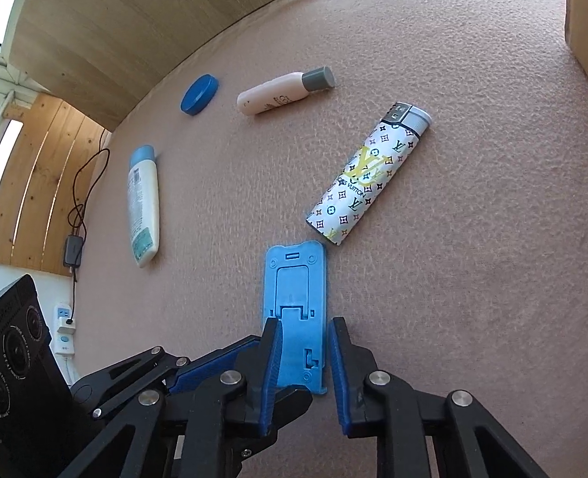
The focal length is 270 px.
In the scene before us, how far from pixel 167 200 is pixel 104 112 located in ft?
1.527

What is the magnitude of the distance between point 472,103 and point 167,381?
22.0 cm

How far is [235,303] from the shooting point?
0.165 meters

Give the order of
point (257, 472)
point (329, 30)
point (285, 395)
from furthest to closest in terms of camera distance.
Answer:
point (329, 30), point (257, 472), point (285, 395)

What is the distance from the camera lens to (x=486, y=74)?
10.3cm

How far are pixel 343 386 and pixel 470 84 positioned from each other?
158 mm

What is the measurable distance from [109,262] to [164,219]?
0.174 meters

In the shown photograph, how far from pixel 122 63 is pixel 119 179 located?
0.230 m

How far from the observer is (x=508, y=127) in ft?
0.309

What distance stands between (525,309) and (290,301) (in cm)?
11.3

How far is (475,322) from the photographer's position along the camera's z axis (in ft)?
0.296

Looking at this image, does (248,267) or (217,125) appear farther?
(217,125)

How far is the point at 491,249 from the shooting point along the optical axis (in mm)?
93

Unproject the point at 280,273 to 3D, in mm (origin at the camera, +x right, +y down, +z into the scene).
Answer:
(-7, 18, 145)

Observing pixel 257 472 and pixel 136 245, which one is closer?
pixel 257 472

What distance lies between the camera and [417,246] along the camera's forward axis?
0.112m

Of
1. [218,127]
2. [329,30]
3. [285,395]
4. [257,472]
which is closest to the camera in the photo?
[285,395]

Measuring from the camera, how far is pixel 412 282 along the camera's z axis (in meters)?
0.110

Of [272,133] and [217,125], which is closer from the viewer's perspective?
[272,133]

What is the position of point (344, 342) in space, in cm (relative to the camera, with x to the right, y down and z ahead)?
(1.9, 3.9, 9.7)

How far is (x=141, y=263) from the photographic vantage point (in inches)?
8.92

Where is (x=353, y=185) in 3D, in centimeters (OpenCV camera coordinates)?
(2.8, -2.6, 12.5)

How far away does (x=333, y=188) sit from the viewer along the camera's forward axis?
0.131 m
